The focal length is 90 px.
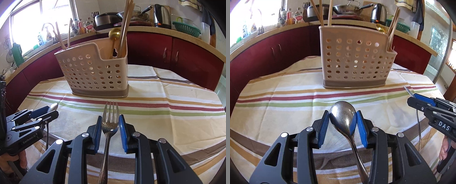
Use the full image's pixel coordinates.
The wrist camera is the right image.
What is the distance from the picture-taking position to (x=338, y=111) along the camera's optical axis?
121 millimetres

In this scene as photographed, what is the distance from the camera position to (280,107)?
16.4 centimetres

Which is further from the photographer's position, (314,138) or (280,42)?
(280,42)

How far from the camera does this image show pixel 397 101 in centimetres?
20.2

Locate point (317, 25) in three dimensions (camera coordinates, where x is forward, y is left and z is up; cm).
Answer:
(59.0, 23.2, 59.3)

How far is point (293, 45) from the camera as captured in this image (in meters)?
0.57

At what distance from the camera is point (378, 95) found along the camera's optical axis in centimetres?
21.2

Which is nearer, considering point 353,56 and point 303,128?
point 303,128

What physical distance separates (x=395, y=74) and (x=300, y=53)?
770 millimetres

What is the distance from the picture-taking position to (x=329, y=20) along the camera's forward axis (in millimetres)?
151

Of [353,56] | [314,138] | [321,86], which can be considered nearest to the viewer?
[314,138]

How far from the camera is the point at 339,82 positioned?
212 millimetres

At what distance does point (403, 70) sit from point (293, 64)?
1.857 feet

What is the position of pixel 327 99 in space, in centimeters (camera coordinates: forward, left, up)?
(19.4, 3.5, -1.9)

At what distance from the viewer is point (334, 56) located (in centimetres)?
16.3

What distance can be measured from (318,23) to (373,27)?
0.47 m

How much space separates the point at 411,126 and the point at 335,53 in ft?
0.78
